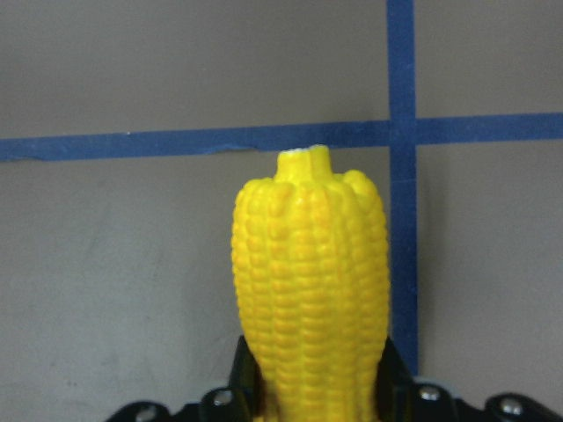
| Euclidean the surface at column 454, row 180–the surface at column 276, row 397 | 103 mm |
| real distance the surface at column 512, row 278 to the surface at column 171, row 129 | 148 mm |
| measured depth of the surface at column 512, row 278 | 161 mm |
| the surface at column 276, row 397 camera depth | 130 mm |
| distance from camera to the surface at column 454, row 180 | 158 mm |
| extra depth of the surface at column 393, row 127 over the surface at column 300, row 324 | 36 mm |
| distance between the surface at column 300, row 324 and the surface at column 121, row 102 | 112 mm |
